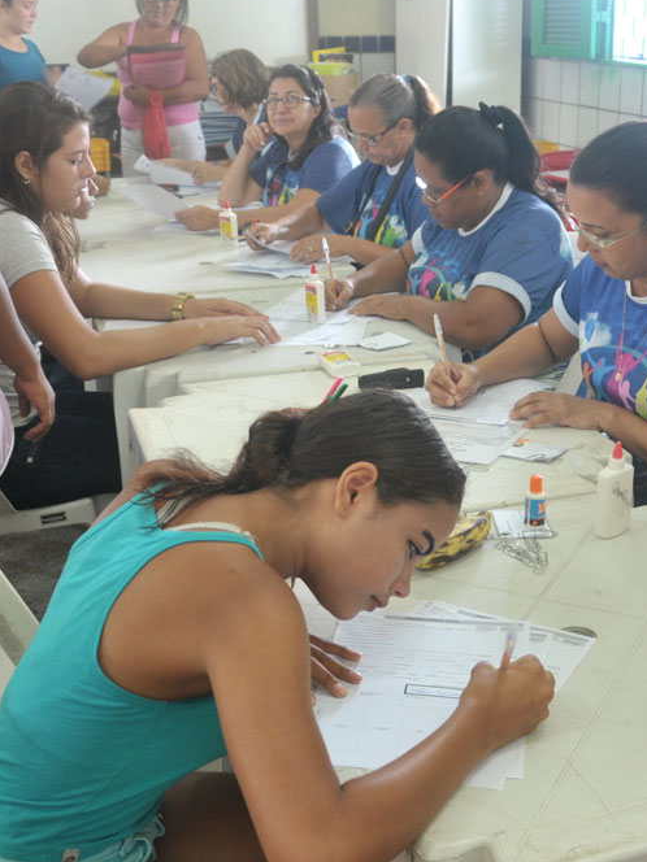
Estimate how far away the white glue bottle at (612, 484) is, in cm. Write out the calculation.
Opposite edges: (618, 441), (612, 537)
Real span ≈ 15.0 cm
Span in the image = √((618 - 612)² + (537 - 441)²) = 96 px
Focal length ≈ 1090 px
Distance from the camera = focal length · real span / span in the image = 1090 · 15.0 / 96 = 170.3 cm
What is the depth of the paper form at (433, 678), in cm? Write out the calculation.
Opposite edges: (331, 640), (594, 638)
Real span ≈ 32.5 cm
Span in the image = √((594 - 331)² + (640 - 638)²) = 263 px
Distance from the camera = focal length · real span / span in the image = 1090 · 32.5 / 263 = 134.7 cm
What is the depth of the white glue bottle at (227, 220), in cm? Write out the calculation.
Opposite edges: (227, 204), (229, 240)
Real span ≈ 13.0 cm
Span in the image = √((229 - 227)² + (240 - 204)²) = 36 px
Distance from the camera = focal length · real span / span in the image = 1090 · 13.0 / 36 = 393.6 cm
